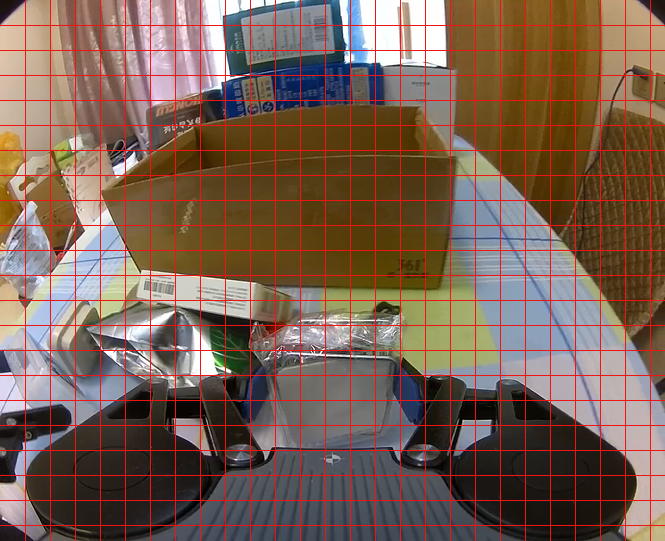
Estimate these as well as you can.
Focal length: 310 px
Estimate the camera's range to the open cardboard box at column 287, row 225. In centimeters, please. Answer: 25.1 centimeters.
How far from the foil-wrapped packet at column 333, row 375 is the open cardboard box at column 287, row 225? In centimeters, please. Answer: 15.8 centimeters.
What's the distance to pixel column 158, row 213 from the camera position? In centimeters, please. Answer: 25.5 centimeters.
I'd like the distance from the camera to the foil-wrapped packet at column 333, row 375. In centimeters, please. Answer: 12.5 centimeters.
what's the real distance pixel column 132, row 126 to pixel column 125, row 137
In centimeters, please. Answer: 7.6 centimeters.
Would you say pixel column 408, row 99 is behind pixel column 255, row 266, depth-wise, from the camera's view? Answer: Yes.
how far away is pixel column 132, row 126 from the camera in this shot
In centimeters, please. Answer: 128.9 centimeters.
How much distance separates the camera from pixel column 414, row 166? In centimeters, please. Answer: 20.3 centimeters.
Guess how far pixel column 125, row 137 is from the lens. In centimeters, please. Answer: 130.0 centimeters.
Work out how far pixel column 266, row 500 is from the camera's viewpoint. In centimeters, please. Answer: 4.4 centimeters.
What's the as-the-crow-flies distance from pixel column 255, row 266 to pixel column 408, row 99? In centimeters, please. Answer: 40.8 centimeters.
